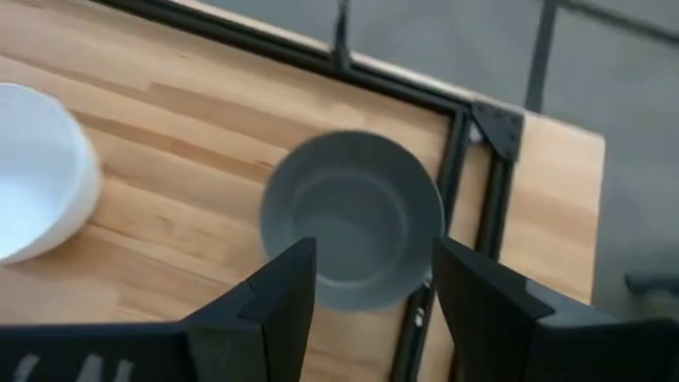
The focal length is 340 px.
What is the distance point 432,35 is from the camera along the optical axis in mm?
1395

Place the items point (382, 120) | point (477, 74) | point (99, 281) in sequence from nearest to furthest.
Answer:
point (99, 281) → point (382, 120) → point (477, 74)

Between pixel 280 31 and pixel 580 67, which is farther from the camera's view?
pixel 580 67

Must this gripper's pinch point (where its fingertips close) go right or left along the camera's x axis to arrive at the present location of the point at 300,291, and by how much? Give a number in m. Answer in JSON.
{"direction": "left", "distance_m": 0.021}

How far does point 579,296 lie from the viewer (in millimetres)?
358

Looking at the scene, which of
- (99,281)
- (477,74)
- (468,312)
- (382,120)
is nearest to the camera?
(468,312)

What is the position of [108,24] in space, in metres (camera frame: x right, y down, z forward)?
(-0.266, -0.188, 0.382)

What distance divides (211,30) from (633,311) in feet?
4.874

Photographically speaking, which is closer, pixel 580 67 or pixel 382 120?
pixel 382 120

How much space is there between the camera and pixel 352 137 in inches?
12.94

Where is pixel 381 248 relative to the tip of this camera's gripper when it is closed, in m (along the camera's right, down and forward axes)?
(0.026, 0.039, 0.239)

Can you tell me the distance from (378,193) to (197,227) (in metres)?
0.183

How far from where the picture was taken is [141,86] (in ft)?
1.202

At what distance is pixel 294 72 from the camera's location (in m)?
0.390

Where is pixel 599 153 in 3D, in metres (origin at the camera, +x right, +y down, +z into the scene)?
(0.307, -0.047, 0.410)

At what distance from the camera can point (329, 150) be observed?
1.097ft

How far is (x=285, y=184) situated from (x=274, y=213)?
30 mm

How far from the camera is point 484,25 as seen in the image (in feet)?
4.708

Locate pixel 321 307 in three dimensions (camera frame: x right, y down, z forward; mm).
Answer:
(-22, 109, 327)

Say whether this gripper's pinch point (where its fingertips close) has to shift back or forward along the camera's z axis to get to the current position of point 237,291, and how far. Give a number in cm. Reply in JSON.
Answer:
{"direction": "back", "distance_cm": 4.0}

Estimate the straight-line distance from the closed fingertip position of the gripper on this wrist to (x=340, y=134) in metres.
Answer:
0.228

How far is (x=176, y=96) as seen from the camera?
1.207 feet

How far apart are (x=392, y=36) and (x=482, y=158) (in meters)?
1.150

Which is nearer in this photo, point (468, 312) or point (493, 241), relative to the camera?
point (468, 312)

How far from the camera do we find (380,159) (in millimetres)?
340

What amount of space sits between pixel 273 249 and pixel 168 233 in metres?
0.109

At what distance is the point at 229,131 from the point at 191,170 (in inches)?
2.23
